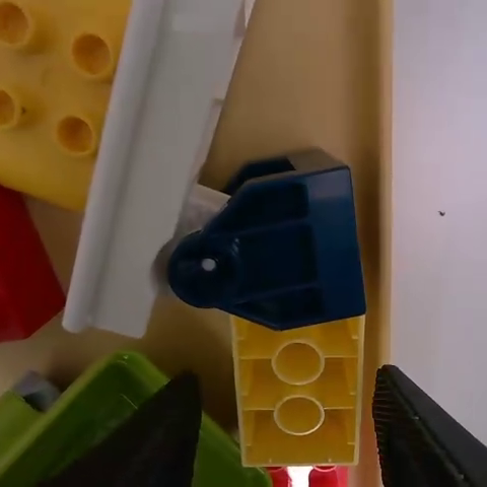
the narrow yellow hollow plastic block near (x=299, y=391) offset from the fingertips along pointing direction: 0.006 m
